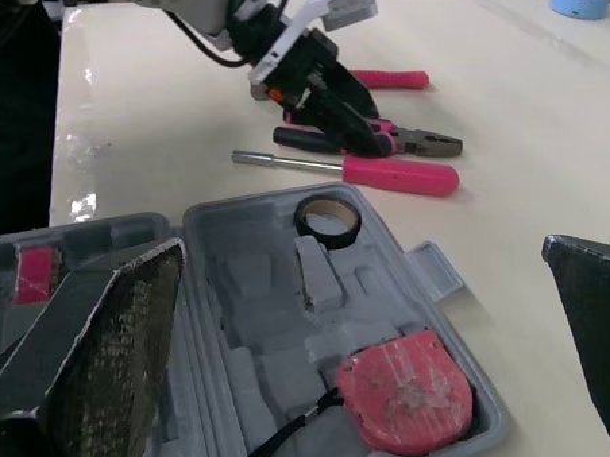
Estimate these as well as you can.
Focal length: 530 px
Input: Does the point at (362, 441) lie farther from the camera than the point at (235, 30)? Reply YES or NO.
Output: NO
Input: What's the z-distance of the point at (294, 437) from the camera?
Output: Relative to the camera, the point at (294, 437) sits at a depth of 9.5 inches.
Input: Compute the depth of the point at (400, 89) in camera coordinates.
Output: Relative to the camera, the point at (400, 89) sits at a depth of 20.9 inches.
Input: what is distance between the point at (362, 441) and the point at (400, 89)
Output: The point at (362, 441) and the point at (400, 89) sit about 14.9 inches from each other.
